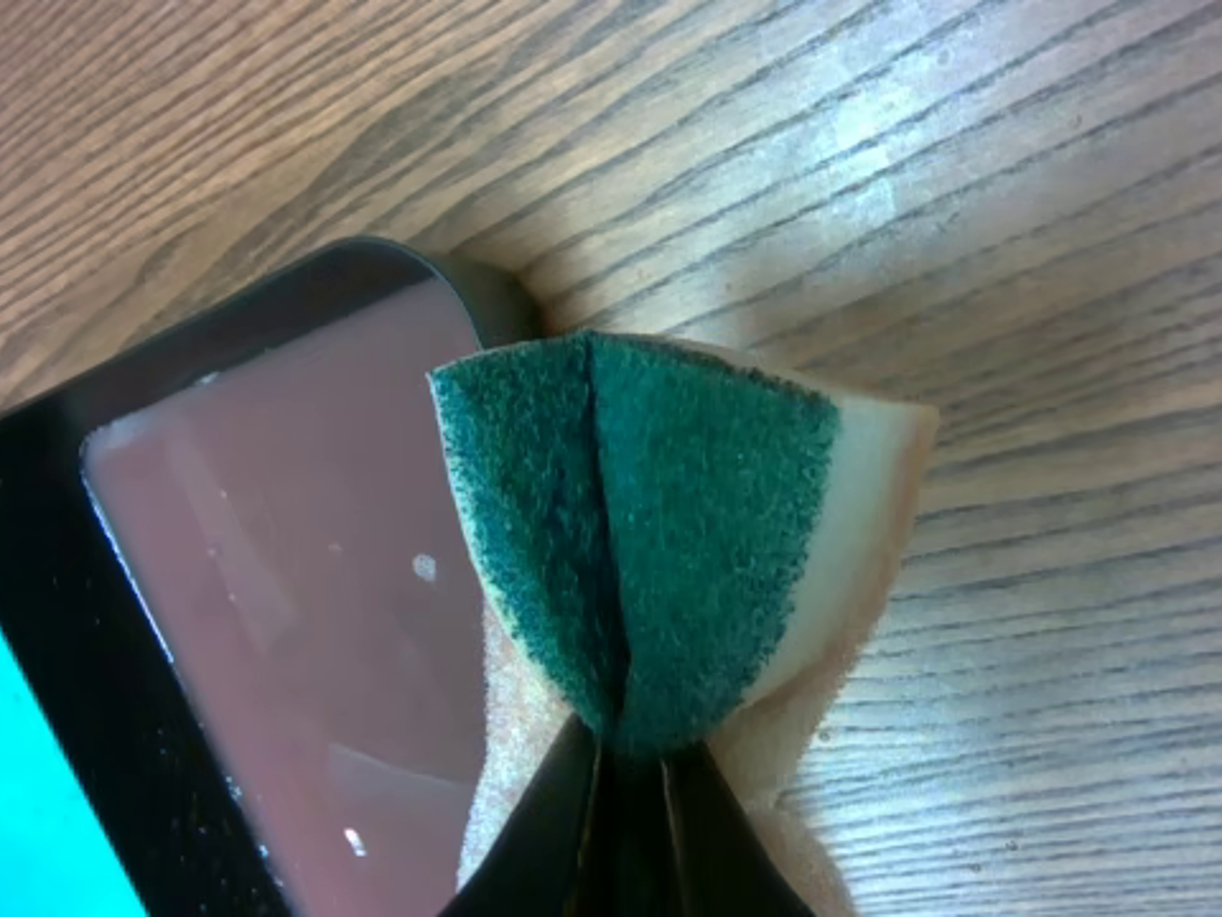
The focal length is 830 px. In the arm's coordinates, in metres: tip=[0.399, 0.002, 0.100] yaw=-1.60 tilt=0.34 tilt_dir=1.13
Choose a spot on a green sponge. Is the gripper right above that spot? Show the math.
Green sponge: pixel (637, 449)
Where the gripper would land: (771, 480)
Gap right in the image ≈ 0.001 m
Gap up in the image ≈ 0.037 m
Image right, in the arm's axes = (cos(yaw), sin(yaw)) = (cos(-1.60), sin(-1.60)) = (-0.029, -1.000)
Image up, in the arm's axes = (-sin(yaw), cos(yaw)) = (1.000, -0.029)
Move = gap right × image right + gap up × image up = 0.001 × (-0.029, -1.000) + 0.037 × (1.000, -0.029) = (0.037, -0.002) m
Goal = tip + move = (0.399, 0.002) + (0.037, -0.002) = (0.436, 0.000) m
Length of the move = √(0.037² + (-0.002)²) = 0.037 m
Lined up (within 0.02 m)? 0.037 ≥ 0.02, so no
